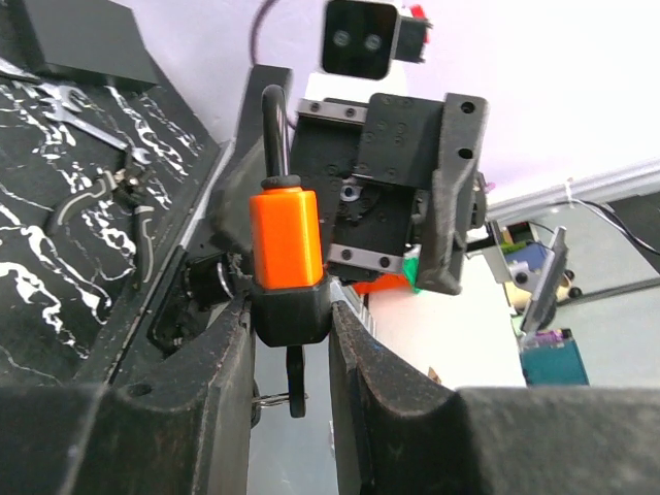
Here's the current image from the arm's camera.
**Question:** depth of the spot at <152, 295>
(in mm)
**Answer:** Around 482 mm.

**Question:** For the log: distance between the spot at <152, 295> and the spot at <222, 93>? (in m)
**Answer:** ~0.344 m

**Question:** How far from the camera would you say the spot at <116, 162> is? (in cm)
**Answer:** Close to 48.5 cm.

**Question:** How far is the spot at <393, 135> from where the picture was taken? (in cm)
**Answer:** That's 23.8 cm.

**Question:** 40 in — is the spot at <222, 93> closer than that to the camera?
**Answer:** Yes

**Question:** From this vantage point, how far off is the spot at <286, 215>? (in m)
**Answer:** It's about 0.117 m away.

